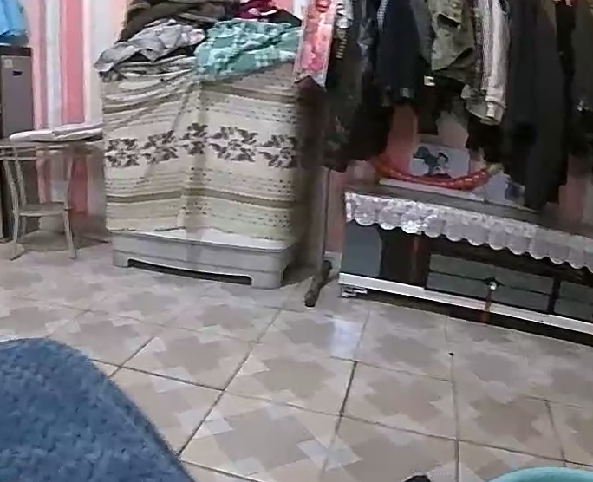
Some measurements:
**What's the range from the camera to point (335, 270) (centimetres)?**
222.5

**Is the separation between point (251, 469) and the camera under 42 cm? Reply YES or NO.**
NO.

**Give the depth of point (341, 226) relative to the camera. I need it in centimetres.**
219.1

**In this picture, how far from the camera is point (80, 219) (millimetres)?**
2487

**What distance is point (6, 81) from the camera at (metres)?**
2.342

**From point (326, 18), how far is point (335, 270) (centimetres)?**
100.8

